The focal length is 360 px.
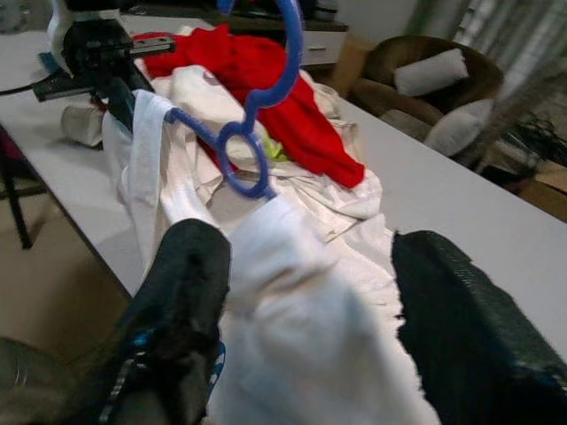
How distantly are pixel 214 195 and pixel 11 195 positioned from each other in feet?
2.990

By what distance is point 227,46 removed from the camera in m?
0.526

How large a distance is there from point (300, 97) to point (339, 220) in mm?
215

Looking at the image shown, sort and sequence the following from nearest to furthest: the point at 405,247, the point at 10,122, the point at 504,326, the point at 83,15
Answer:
the point at 504,326 < the point at 405,247 < the point at 83,15 < the point at 10,122

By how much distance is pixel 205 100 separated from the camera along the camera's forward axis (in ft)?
1.392

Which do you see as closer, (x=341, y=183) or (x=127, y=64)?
(x=127, y=64)

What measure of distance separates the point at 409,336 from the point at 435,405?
1.4 cm

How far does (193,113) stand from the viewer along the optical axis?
40.9 centimetres

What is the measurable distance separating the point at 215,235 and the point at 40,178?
43.5 cm

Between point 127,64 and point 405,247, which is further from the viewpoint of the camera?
point 127,64

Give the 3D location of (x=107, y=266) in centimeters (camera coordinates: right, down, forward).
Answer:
(-17.5, 5.5, 35.2)

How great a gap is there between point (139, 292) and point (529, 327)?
0.235ft

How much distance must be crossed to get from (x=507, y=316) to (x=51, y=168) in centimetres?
49.9

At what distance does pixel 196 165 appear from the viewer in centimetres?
45.5

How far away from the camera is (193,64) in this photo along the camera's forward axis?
0.480m

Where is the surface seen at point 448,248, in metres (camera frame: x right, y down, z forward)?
(0.038, 0.009, 0.080)

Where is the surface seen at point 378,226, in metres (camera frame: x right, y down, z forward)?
(0.131, 0.021, 0.486)

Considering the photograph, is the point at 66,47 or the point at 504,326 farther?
the point at 66,47

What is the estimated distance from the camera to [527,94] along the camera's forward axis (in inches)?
48.68

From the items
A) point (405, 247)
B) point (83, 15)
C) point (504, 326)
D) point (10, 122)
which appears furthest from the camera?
point (10, 122)

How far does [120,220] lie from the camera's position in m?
0.397

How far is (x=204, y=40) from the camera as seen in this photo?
1.790 feet

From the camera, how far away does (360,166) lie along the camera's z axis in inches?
22.06
